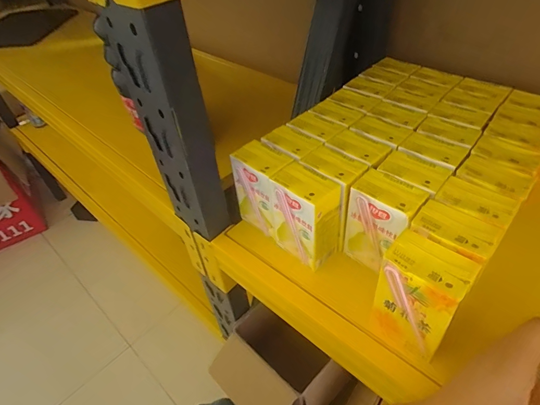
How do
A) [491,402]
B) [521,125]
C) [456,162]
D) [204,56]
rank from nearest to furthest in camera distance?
[491,402], [456,162], [521,125], [204,56]

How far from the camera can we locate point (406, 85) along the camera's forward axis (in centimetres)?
47.7

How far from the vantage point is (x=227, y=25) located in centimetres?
36.6

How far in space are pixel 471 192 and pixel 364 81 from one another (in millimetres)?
247

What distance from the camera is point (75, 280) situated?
5.070ft

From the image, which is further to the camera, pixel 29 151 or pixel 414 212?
pixel 29 151

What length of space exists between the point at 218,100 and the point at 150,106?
0.318 metres

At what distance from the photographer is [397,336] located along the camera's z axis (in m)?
0.317

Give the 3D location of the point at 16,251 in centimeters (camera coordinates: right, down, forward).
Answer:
(-97.2, 18.9, 136.3)

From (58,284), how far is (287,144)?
149.1cm

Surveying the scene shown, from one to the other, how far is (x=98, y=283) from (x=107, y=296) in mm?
75

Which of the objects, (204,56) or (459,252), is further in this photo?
(204,56)

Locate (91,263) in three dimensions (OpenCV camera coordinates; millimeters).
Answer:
(-788, 272, 1561)

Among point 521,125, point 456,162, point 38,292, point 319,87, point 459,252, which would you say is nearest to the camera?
point 459,252

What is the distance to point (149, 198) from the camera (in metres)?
1.918

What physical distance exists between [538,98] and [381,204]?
0.975 feet

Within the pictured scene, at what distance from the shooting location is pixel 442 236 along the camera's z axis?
281 millimetres

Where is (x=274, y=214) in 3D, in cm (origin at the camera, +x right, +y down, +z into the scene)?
(0.5, 1.4, 38.7)

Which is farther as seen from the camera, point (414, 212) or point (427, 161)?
point (427, 161)

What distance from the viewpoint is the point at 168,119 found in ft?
1.102

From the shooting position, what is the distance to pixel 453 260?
26.5 centimetres

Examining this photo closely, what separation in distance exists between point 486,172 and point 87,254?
1.600 m

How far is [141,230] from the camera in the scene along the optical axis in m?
2.005
